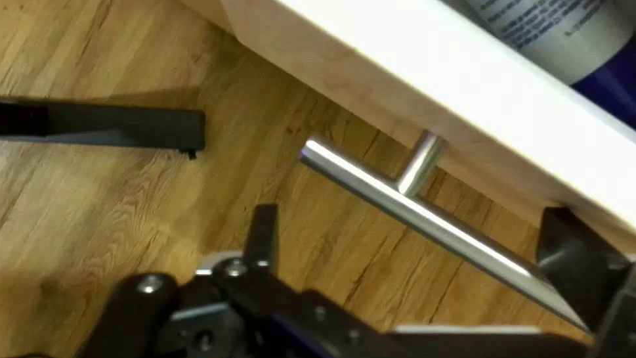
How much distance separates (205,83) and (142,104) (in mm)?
120

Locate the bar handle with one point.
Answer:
(461, 238)

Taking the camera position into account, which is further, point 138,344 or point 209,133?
point 209,133

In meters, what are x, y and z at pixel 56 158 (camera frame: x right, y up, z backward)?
(-0.470, 0.037, -0.873)

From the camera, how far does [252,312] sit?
0.10 metres

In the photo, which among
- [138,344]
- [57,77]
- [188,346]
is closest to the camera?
[138,344]

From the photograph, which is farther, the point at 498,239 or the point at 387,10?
the point at 498,239

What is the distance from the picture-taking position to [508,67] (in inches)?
5.27

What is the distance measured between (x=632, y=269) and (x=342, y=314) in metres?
0.08

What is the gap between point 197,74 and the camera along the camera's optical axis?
0.87 meters

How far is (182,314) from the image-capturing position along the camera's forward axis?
0.11 metres

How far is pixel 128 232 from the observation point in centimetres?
89.2

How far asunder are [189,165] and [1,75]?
0.36m

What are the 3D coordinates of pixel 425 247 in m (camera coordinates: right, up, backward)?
(0.210, -0.133, -0.939)

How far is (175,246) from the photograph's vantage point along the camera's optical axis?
89.9cm

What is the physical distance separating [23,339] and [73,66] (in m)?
0.51

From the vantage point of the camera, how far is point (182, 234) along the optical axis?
2.945ft

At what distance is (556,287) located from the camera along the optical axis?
15.0 centimetres

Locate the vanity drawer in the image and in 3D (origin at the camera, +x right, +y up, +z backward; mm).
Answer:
[461, 76], at (40, 29, -133)
